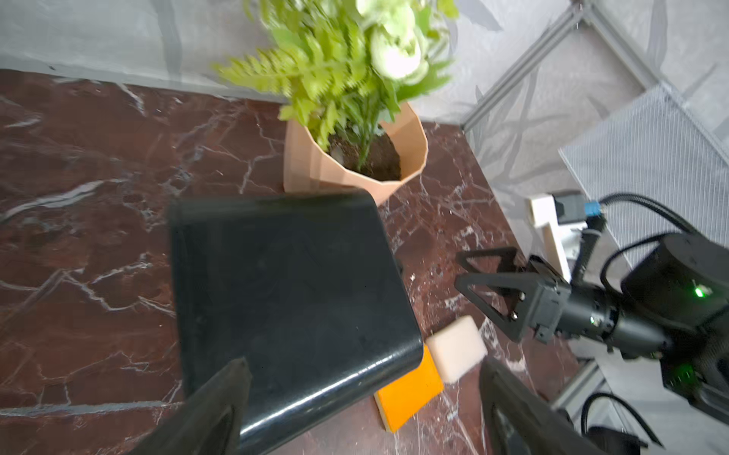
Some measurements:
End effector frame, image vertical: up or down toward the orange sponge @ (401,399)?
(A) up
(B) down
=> B
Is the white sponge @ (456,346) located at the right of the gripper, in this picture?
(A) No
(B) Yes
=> B
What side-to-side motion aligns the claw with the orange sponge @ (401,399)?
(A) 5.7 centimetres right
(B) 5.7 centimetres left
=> A
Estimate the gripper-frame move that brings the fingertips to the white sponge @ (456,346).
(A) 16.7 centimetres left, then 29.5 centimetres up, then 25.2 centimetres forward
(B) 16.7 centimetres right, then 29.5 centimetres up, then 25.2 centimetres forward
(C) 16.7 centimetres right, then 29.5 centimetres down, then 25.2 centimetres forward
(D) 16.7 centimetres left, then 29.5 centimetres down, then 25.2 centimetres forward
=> C
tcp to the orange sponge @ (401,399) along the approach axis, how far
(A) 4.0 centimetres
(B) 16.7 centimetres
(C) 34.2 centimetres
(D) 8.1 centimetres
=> B
